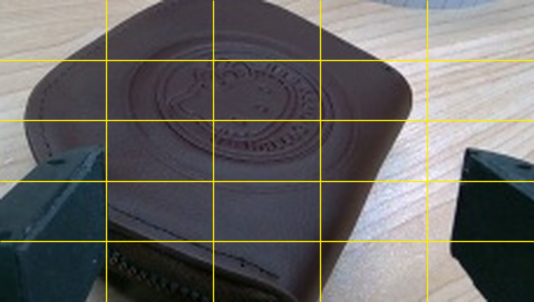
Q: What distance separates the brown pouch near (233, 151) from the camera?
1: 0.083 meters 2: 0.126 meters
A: 2
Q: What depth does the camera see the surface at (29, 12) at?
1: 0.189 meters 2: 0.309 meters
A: 1
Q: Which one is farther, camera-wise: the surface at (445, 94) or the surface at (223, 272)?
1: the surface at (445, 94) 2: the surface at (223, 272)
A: 1
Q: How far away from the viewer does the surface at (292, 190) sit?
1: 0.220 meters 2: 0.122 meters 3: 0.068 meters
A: 2
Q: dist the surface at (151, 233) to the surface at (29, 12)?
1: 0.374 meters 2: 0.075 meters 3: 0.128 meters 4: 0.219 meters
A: 3
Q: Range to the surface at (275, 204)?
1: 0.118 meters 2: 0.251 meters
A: 1
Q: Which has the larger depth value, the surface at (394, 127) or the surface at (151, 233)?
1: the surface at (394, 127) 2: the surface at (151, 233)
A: 1
